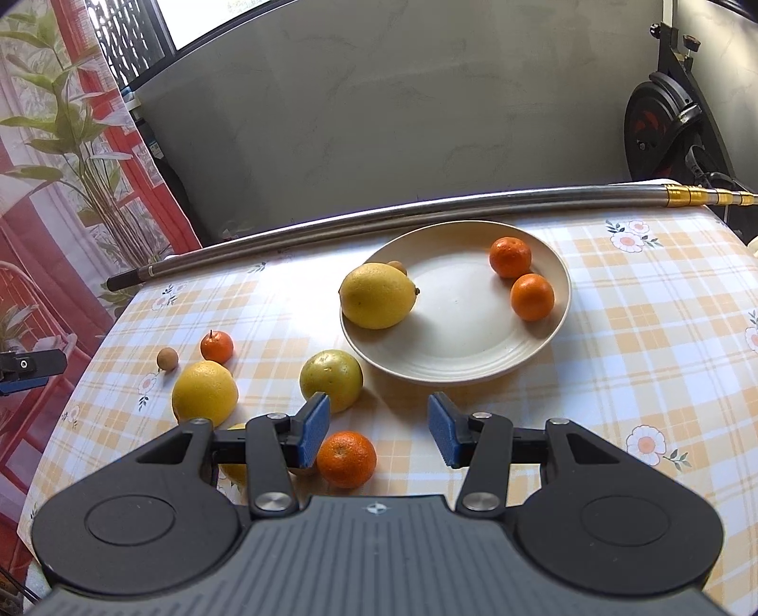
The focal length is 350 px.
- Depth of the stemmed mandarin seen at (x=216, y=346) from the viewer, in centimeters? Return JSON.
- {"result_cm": 32.3}
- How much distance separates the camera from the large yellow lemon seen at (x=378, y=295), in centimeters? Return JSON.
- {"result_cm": 27.3}
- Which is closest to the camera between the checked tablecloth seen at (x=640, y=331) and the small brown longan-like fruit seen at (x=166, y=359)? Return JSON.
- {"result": "checked tablecloth"}
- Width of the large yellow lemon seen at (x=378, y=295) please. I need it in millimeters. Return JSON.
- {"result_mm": 58}
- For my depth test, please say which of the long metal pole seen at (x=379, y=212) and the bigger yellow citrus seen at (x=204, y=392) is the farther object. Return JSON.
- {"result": "long metal pole"}
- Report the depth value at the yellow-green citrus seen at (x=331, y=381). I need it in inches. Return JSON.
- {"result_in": 9.4}
